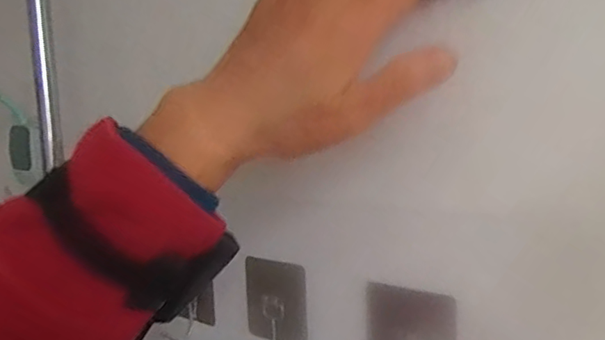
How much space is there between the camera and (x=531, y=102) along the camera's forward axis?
28.8 centimetres

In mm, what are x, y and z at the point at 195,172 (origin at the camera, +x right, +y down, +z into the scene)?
(-53, 1, 278)

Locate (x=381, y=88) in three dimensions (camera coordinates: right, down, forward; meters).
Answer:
(0.038, -0.038, 0.266)

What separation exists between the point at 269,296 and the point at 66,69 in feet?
1.257

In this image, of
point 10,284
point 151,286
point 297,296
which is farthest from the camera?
point 297,296

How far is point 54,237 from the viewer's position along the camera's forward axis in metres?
0.270

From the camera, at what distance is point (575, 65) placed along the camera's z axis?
0.272 metres

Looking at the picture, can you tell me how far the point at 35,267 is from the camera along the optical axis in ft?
0.872

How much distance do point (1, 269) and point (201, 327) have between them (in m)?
0.255

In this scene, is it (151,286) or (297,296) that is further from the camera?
(297,296)

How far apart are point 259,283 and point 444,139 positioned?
195 mm

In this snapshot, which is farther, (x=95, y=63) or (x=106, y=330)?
(x=95, y=63)

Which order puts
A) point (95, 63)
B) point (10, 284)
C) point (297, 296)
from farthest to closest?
point (95, 63) → point (297, 296) → point (10, 284)

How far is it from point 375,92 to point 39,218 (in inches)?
6.92

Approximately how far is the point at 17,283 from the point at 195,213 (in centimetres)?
9.1

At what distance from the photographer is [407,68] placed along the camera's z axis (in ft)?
0.867

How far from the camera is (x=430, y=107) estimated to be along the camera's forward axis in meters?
0.325

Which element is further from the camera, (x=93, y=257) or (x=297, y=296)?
(x=297, y=296)

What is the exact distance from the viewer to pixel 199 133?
0.282 metres

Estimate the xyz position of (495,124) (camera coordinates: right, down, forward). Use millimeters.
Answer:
(106, -24, 302)

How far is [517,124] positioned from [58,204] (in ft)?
0.783

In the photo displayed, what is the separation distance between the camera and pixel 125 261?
27.9 centimetres

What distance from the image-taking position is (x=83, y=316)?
272 millimetres
